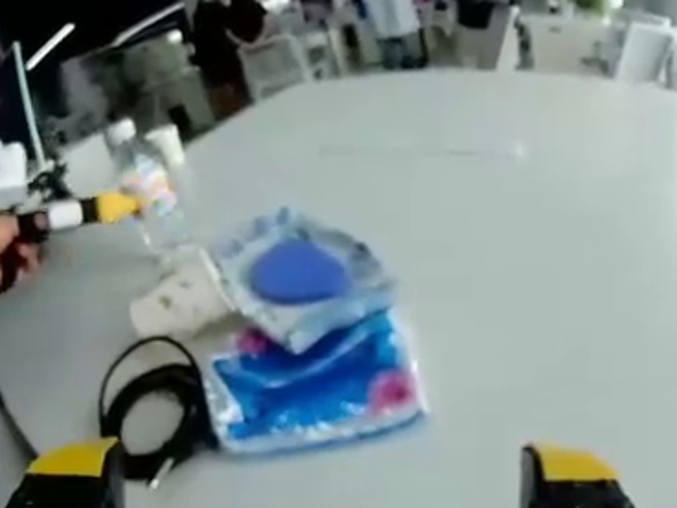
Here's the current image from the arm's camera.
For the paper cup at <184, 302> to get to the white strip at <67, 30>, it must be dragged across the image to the left.
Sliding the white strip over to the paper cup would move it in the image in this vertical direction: down.
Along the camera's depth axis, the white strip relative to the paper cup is farther.
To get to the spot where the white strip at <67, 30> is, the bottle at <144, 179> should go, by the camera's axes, 3016 mm to the left, 3081 mm up and 3093 mm forward.
